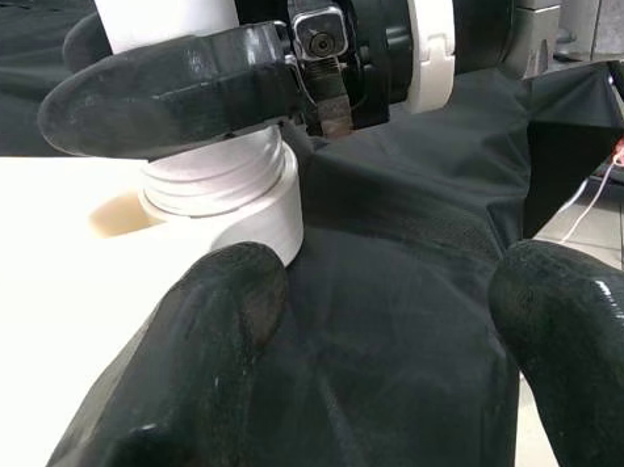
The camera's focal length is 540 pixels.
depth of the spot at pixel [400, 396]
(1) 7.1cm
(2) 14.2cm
2
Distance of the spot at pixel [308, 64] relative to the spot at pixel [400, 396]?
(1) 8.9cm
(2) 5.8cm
1
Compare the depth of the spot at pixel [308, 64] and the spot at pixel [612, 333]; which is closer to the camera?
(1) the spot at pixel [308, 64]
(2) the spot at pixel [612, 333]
2
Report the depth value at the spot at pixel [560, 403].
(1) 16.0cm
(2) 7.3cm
2
